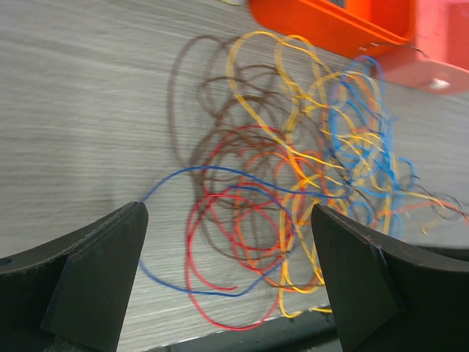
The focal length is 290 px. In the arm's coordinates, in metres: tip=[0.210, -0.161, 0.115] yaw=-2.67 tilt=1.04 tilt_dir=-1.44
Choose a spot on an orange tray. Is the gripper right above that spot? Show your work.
Orange tray: pixel (338, 29)
Spot straight below the gripper: (168, 207)
Gap right in the picture ≈ 0.157 m
Gap up in the picture ≈ 0.177 m
Picture right, in the arm's axes = (cos(yaw), sin(yaw)) = (cos(-2.67), sin(-2.67)) = (-0.891, -0.454)
Picture up, in the arm's axes = (-sin(yaw), cos(yaw)) = (0.454, -0.891)
Move = gap right × picture right + gap up × picture up = 0.157 × (-0.891, -0.454) + 0.177 × (0.454, -0.891) = (-0.060, -0.229) m
Goal = tip + move = (0.210, -0.161) + (-0.060, -0.229) = (0.150, -0.390) m
Distance to move = √((-0.060)² + (-0.229)²) = 0.237 m
Lined up (within 0.02 m)? 0.237 ≥ 0.02, so no
